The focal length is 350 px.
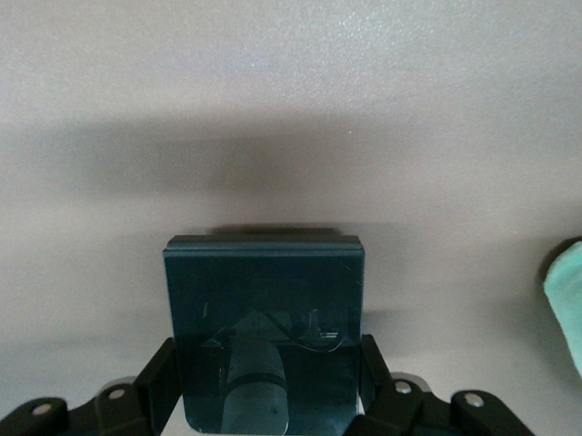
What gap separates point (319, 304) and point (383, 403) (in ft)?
0.127

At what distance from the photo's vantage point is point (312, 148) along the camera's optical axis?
13.7cm

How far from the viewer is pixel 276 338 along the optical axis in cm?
13.1

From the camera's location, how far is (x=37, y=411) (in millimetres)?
98

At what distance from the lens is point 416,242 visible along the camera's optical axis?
0.489 feet

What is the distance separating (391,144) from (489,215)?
0.170 feet

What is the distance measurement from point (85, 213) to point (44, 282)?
0.136 ft

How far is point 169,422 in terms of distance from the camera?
0.597 ft

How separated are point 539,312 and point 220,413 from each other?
14.7cm

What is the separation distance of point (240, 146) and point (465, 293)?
4.60 inches

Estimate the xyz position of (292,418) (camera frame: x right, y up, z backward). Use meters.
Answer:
(0.000, -0.079, -0.139)

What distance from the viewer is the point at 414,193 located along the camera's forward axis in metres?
0.142

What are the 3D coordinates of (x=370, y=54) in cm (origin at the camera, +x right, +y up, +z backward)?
(2.8, 6.0, -12.6)

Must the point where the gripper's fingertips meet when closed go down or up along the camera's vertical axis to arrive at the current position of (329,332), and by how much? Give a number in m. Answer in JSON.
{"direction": "up", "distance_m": 0.018}

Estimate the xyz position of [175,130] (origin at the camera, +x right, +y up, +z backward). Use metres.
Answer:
(-0.046, 0.034, -0.135)

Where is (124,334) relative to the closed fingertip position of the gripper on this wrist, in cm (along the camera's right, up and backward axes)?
(-6.9, 0.5, -0.2)

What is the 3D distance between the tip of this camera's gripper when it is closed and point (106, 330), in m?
0.078

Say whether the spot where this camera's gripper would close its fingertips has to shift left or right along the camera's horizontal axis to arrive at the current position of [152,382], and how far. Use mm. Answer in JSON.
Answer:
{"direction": "left", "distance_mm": 37}

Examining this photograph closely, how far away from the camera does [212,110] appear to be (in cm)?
13.3

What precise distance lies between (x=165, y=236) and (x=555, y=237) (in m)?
0.165

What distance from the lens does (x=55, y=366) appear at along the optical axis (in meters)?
0.172

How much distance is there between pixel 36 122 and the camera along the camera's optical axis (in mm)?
135
